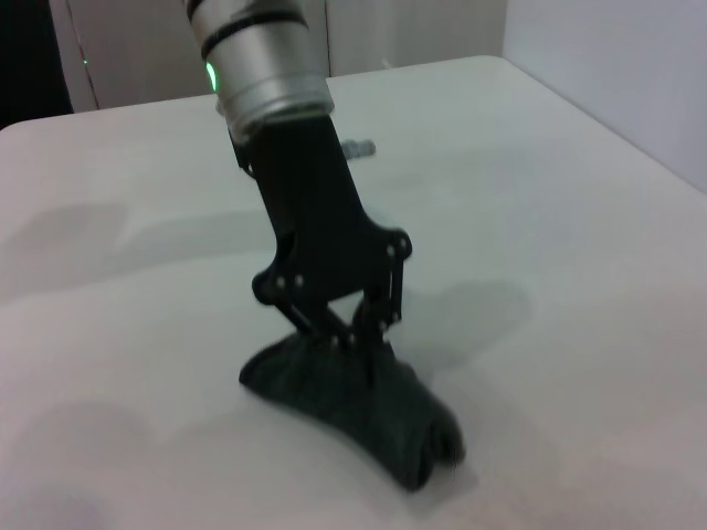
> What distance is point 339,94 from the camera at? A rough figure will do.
Roughly 0.74 metres.
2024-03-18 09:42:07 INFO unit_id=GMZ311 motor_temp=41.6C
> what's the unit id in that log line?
it's GMZ311
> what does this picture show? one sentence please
a robot arm with a black gripper is holding a dark folded cloth over a white table.
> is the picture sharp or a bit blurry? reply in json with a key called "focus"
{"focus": "a bit blurry"}
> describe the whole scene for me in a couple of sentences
a silver robot arm with a black two-finger gripper reaches down from the top and pinches a dark piece of cloth. below it is a mostly bare white table with soft shadows on it, and there are pale grey panels and a light wall behind.
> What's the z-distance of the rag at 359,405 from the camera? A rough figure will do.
Roughly 0.36 metres.
